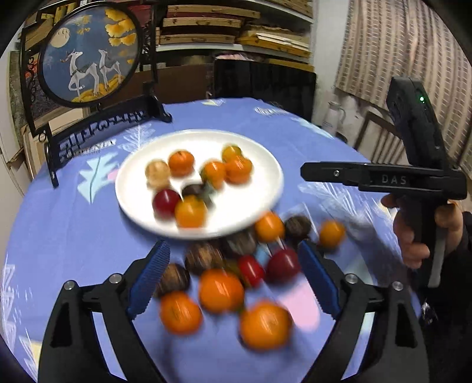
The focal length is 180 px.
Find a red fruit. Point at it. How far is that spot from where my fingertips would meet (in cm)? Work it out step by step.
Where the fingertips would meet: at (233, 241), depth: about 13.1 cm
Red fruit: at (166, 202), depth: about 20.2 cm
Ahead = object depth - fingertip depth = 20.2 - 13.1 = 7.1 cm
Right of the fingertips: about -7.8 cm
Down from the fingertips: about -2.5 cm
Distance = sqrt(ahead^2 + right^2 + down^2) = sqrt(7.1^2 + (-7.8)^2 + (-2.5)^2) = 10.8 cm
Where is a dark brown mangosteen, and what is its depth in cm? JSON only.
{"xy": [196, 191], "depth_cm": 21.3}
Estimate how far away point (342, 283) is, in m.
0.066
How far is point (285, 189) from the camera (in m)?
0.296
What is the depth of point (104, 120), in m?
0.373
